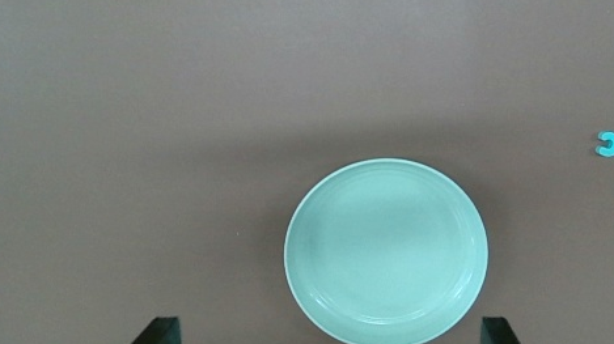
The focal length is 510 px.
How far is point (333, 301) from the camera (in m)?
0.514
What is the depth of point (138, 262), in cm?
51.3
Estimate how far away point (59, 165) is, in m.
0.495
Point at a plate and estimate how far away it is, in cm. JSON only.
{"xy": [388, 242], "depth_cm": 51.1}
